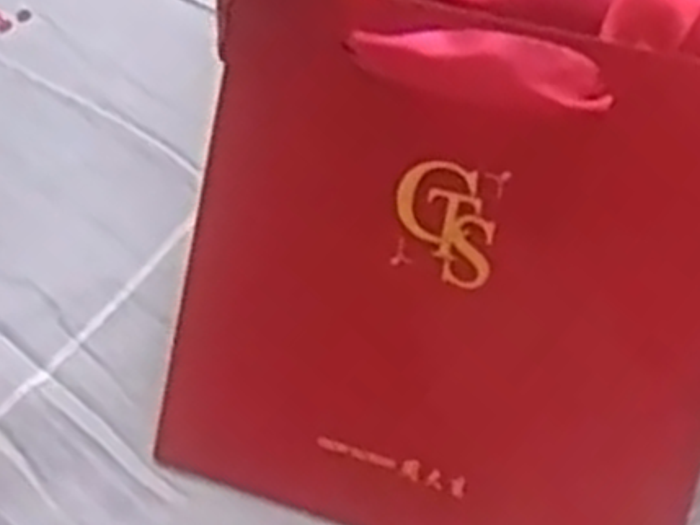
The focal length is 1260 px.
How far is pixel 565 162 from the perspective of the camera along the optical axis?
301 millimetres

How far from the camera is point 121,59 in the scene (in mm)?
456

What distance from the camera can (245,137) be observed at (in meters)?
0.334

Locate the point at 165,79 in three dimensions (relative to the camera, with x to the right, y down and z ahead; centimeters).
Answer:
(-6.5, -6.5, 45.4)

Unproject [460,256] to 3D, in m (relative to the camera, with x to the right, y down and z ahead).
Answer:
(0.028, -0.001, 0.313)

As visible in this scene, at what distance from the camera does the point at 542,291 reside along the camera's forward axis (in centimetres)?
31.2

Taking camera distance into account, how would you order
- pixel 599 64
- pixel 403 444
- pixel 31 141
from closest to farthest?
pixel 599 64 → pixel 403 444 → pixel 31 141

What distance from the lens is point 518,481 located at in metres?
0.320

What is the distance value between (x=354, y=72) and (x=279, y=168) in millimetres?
33

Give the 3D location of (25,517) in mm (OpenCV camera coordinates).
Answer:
(-89, 70, 358)

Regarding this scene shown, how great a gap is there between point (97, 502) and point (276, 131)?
0.382ft

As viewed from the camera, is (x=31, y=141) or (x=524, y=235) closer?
(x=524, y=235)

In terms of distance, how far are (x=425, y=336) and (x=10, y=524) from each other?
0.129m

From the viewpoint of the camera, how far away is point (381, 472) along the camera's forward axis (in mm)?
331

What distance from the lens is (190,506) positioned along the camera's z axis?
35.1 centimetres

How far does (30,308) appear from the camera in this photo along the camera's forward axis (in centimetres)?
39.4

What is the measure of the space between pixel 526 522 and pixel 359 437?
0.048 metres

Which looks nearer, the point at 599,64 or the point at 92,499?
the point at 599,64

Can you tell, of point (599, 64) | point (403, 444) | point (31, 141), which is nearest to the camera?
point (599, 64)

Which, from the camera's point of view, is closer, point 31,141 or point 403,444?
point 403,444

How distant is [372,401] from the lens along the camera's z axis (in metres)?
0.327

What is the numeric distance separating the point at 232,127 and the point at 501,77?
79 mm

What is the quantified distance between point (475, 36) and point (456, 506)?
11.9 centimetres
